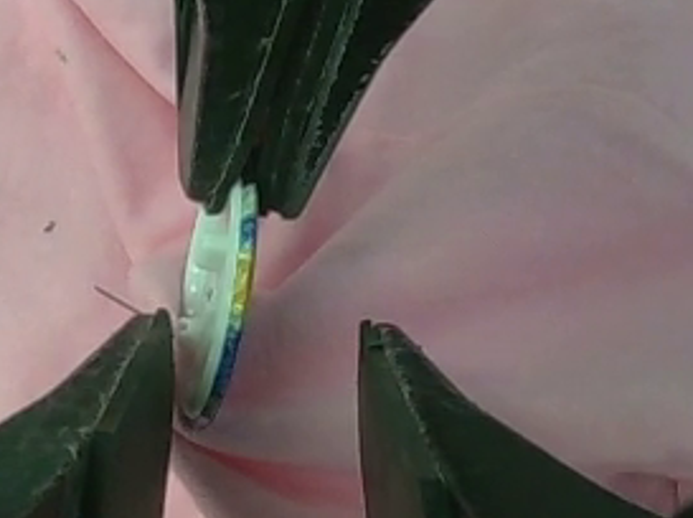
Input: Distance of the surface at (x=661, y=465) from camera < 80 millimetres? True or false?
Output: False.
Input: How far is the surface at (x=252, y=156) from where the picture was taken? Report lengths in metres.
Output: Roughly 0.141 metres.
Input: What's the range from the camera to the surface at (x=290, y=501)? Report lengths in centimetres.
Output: Roughly 20.1 centimetres.
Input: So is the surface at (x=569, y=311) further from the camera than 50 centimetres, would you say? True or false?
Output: False.
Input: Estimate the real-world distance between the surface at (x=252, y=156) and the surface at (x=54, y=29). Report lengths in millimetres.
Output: Roughly 109 millimetres.
